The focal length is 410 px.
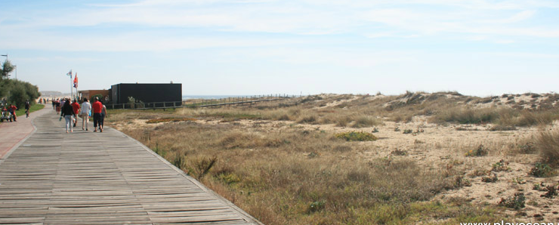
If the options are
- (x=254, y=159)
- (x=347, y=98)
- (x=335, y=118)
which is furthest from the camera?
(x=347, y=98)

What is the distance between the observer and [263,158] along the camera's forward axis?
13010 millimetres

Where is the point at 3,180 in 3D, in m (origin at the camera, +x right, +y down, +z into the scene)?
(-5.41, 1.33, 7.89)

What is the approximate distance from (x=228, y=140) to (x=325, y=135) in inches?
186

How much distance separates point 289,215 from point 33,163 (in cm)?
672

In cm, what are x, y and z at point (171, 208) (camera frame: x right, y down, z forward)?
(-166, 148, 631)

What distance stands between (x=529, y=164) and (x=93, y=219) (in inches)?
399

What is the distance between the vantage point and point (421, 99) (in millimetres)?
40913

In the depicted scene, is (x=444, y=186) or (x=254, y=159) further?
(x=254, y=159)

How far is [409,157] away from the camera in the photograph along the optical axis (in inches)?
512

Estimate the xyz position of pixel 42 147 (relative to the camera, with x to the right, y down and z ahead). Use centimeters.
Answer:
(-757, 112, 1290)

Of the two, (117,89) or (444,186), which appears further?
(117,89)

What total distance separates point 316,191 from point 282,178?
4.54 ft

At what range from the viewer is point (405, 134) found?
64.7 ft

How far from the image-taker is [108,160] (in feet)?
35.3

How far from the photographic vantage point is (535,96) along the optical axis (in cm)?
3231

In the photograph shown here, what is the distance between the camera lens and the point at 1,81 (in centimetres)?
3140

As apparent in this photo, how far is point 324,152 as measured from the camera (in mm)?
14346

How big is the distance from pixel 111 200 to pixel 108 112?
4230 centimetres

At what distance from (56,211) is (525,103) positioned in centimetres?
3223

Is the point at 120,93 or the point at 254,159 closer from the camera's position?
the point at 254,159

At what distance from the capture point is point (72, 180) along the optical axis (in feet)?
26.4

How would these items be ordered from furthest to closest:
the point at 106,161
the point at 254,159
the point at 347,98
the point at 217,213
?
the point at 347,98
the point at 254,159
the point at 106,161
the point at 217,213
